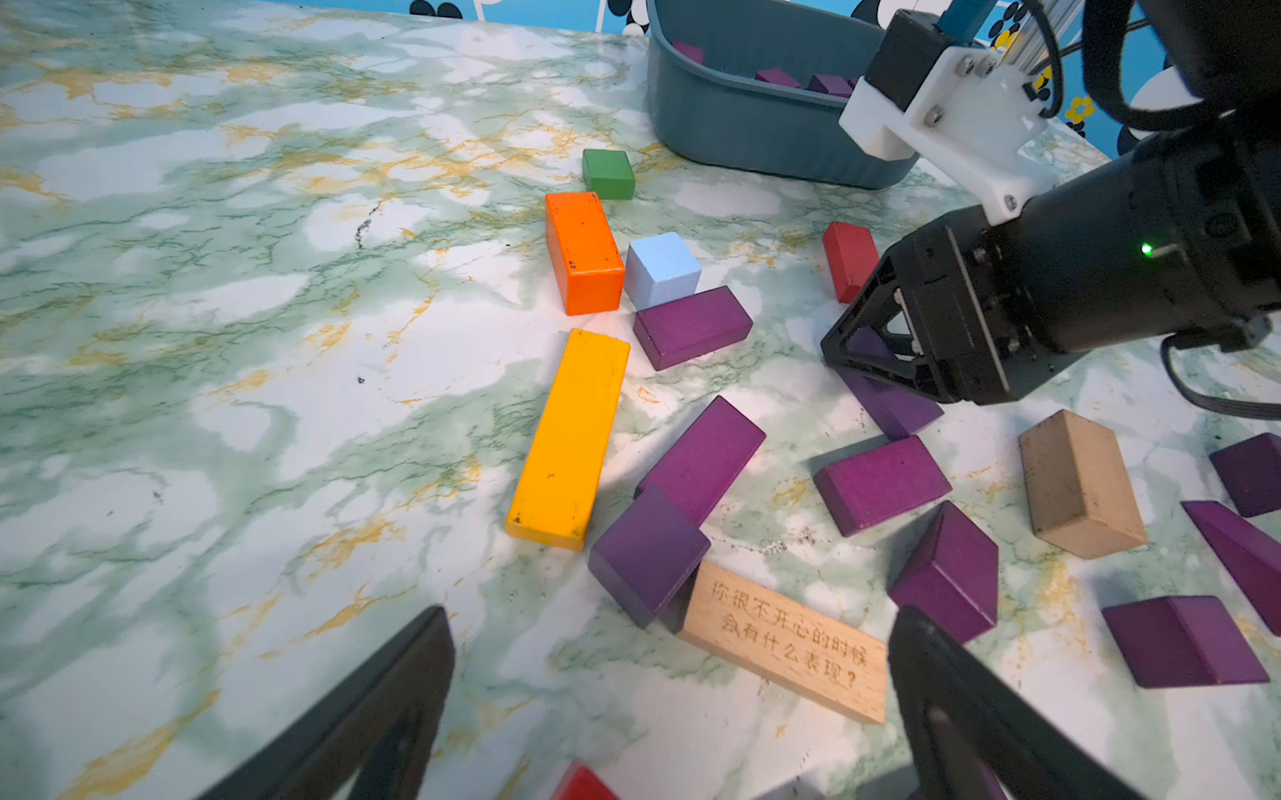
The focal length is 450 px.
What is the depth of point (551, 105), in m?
0.349
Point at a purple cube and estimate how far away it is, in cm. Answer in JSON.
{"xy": [1181, 643], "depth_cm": 18.3}
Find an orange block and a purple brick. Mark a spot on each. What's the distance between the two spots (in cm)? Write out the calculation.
Orange block: at (580, 240), depth ≈ 23.2 cm
Purple brick: at (700, 323), depth ≈ 24.0 cm
Offset across the image ≈ 7.4 cm
Depth offset = 24.0 - 23.2 = 0.8 cm
Distance = √(offset across the image² + depth offset²) = √(7.4² + 0.8²) = 7.4 cm
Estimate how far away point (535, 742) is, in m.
0.144
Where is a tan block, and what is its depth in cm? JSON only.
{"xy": [1083, 504], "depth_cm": 20.8}
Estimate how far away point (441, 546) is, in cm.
16.9
